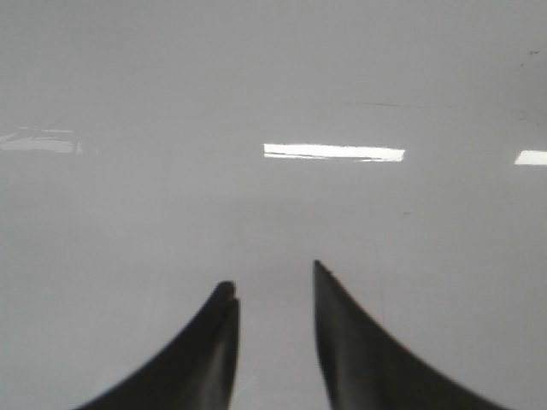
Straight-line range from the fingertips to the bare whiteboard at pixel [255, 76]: 0.31 metres.
